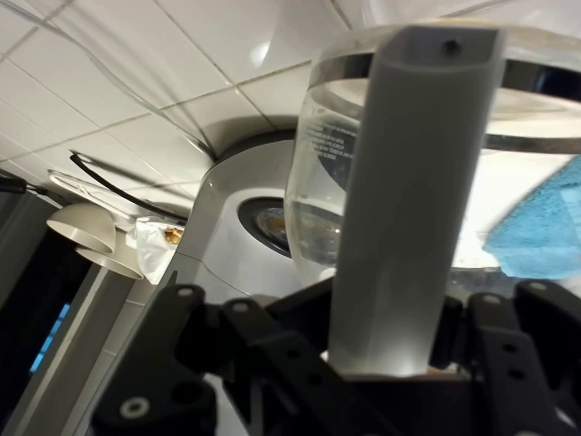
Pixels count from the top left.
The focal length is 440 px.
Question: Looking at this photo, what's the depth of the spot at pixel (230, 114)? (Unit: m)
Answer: 0.378 m

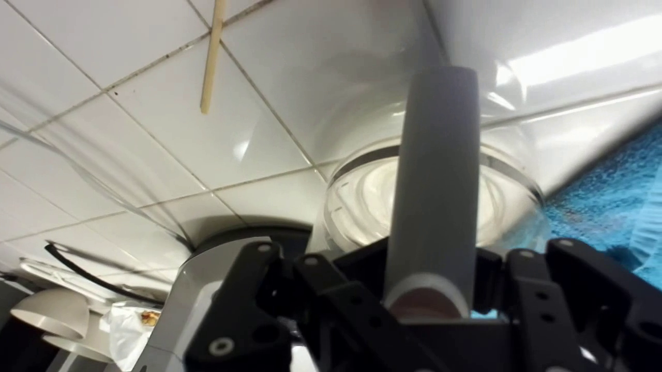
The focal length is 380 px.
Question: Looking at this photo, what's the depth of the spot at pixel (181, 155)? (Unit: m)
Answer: 0.306 m

